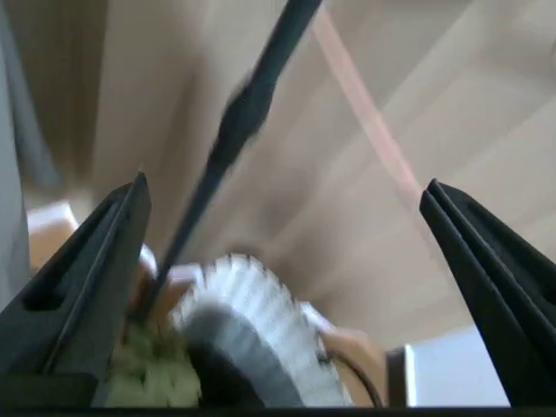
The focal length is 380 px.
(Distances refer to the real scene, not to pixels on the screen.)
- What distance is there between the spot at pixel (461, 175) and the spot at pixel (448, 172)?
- 2.2 cm
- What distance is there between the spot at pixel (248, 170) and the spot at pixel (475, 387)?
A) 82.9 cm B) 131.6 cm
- A
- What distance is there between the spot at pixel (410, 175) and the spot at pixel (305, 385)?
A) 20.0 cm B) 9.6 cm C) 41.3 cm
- C
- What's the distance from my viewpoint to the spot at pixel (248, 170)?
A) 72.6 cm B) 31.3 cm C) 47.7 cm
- A
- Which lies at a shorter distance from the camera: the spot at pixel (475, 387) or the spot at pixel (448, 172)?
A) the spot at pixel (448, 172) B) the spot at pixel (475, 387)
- A
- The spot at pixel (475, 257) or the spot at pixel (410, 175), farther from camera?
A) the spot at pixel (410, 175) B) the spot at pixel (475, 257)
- A
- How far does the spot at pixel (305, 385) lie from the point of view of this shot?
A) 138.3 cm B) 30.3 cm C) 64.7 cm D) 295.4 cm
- C
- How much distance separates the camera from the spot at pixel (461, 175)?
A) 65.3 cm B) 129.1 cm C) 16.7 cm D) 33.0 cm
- A
